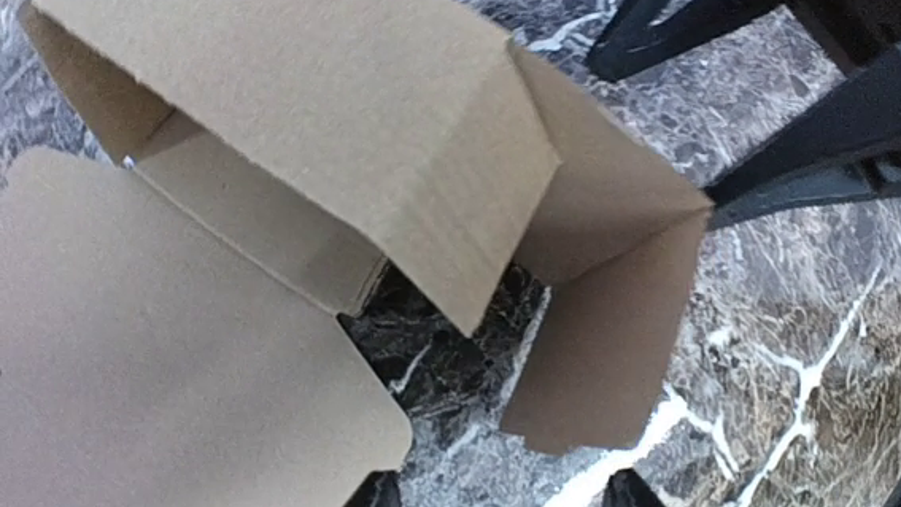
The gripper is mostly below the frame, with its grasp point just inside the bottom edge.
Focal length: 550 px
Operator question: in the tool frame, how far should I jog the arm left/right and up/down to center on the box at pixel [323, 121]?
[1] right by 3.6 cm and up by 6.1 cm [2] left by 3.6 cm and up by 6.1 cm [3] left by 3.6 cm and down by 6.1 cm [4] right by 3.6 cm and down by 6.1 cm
2
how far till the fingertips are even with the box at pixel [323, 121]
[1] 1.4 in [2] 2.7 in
1
